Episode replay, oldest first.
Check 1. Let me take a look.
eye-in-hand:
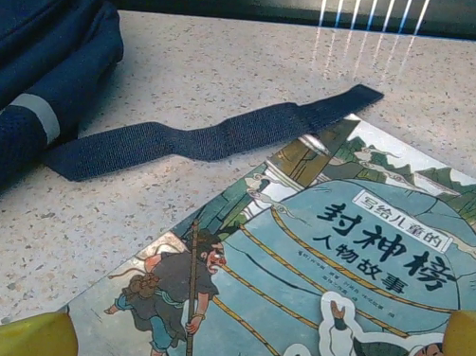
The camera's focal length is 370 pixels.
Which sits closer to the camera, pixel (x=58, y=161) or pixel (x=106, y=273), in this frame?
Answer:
pixel (x=106, y=273)
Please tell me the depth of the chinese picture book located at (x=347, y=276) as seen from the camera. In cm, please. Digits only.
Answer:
18.6
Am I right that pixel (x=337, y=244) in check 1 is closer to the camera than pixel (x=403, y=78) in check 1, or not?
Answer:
yep
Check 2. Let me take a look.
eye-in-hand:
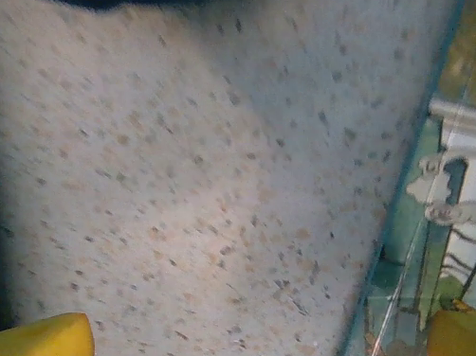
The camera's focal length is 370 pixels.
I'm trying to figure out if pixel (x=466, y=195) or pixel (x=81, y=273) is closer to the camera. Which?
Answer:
pixel (x=466, y=195)
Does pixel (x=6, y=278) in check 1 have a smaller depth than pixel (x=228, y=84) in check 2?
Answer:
nope
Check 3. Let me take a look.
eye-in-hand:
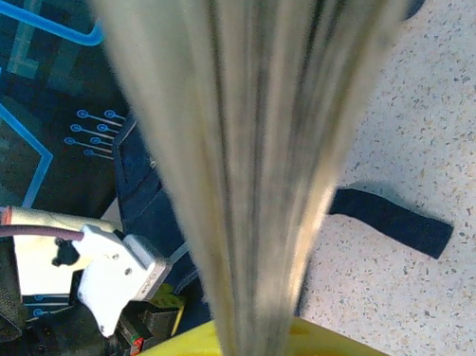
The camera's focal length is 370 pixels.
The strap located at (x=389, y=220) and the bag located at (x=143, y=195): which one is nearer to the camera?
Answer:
strap
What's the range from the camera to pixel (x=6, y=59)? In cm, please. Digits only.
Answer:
52.5
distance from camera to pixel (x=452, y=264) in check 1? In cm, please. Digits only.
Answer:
19.3
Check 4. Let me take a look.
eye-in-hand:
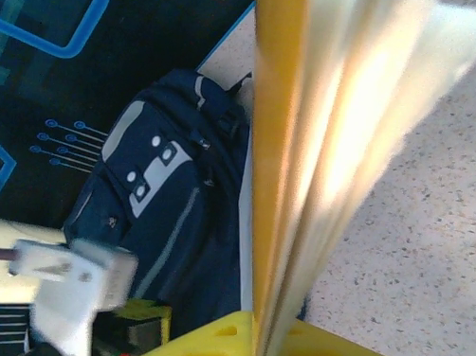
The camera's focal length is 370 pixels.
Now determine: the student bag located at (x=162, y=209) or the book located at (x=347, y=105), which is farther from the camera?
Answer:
student bag
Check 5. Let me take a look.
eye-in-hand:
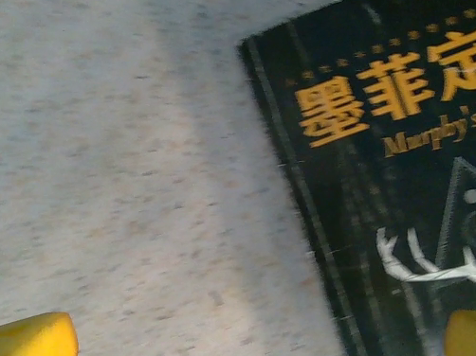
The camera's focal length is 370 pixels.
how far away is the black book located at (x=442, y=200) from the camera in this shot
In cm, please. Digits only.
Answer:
15.4
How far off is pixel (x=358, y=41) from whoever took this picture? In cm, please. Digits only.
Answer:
16.6
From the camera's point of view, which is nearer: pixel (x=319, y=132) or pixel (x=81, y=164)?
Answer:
pixel (x=319, y=132)
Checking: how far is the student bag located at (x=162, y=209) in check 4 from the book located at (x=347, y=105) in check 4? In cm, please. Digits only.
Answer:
38.4
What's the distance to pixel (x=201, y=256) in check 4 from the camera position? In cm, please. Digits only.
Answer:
36.4
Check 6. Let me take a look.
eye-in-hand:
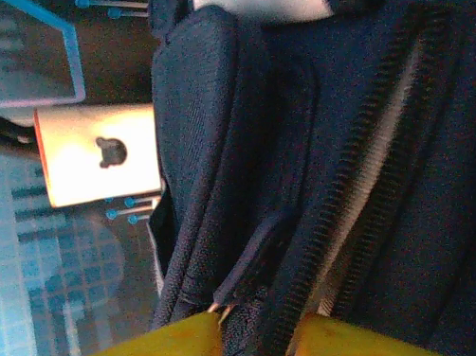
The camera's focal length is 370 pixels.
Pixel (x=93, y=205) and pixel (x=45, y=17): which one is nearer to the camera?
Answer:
pixel (x=45, y=17)
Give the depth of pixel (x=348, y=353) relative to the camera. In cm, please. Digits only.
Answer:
6.7
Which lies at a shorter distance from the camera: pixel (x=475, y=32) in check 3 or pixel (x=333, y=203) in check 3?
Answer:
pixel (x=475, y=32) in check 3
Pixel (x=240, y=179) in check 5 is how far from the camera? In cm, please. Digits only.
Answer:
18.5
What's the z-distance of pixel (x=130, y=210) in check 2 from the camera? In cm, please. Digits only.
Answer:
13.1
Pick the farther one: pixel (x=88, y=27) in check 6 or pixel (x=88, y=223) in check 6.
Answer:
pixel (x=88, y=223) in check 6
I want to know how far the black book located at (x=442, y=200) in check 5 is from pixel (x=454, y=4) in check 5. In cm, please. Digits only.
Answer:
8.6
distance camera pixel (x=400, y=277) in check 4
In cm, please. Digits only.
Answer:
26.7
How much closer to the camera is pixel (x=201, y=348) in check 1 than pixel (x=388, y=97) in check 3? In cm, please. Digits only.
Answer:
14.2
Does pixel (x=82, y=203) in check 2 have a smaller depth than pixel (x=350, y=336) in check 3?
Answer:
yep
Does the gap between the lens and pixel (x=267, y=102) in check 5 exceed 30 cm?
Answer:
nope
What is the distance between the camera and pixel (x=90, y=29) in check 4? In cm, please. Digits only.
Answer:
51.3
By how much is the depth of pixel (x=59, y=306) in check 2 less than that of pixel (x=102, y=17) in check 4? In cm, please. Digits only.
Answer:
35.7
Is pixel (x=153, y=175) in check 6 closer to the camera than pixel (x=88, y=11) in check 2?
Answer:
nope
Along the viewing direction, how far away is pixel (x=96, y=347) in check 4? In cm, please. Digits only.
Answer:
24.7
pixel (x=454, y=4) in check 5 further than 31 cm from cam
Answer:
nope
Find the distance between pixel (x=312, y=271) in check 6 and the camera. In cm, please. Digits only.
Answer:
7.5
